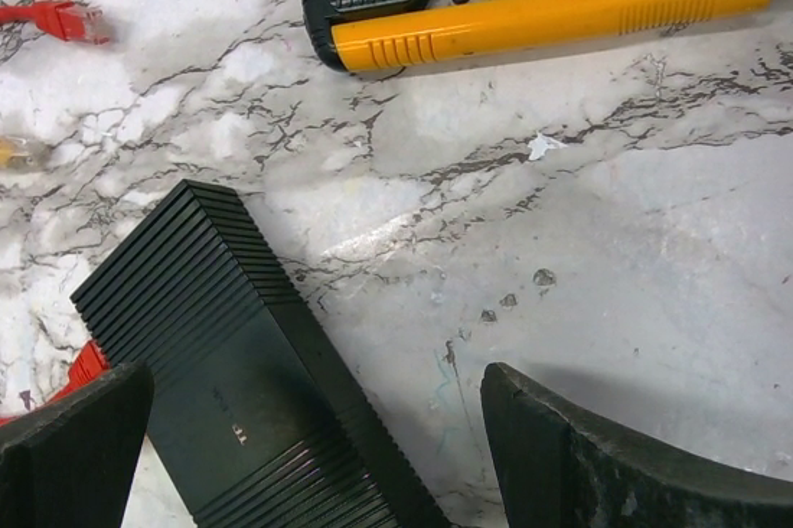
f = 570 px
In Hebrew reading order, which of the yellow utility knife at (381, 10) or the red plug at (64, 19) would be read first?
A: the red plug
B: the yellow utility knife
B
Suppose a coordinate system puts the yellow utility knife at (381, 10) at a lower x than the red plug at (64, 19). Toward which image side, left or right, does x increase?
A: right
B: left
B
